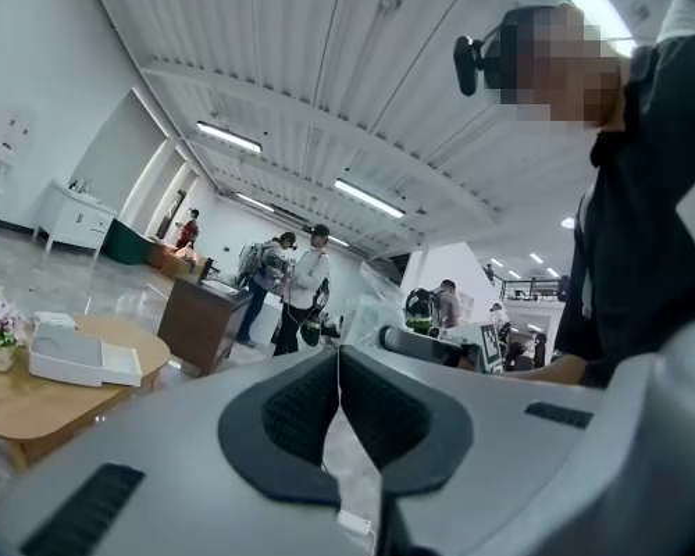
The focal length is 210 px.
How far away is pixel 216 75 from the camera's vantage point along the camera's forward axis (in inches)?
63.05

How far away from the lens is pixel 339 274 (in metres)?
5.620

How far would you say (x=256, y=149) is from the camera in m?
2.660

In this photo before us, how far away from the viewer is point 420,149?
84.11 inches

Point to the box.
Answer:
[75,355]

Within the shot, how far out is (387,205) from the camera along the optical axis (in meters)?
3.125

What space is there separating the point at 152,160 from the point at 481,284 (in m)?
8.600

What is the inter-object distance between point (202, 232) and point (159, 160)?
2259 mm

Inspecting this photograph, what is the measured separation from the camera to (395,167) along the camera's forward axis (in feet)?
8.680

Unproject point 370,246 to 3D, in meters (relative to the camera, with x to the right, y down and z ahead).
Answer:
(0.608, -0.819, 5.460)

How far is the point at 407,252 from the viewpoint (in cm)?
496.5

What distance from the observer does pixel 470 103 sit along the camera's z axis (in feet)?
4.338

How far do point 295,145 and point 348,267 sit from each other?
3.463 metres

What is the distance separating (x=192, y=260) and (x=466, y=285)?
6672 mm

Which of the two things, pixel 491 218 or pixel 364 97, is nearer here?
pixel 364 97

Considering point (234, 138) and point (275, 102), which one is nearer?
point (275, 102)

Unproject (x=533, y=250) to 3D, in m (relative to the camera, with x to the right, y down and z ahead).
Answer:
(4.057, -0.469, 3.735)

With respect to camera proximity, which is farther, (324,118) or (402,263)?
(402,263)
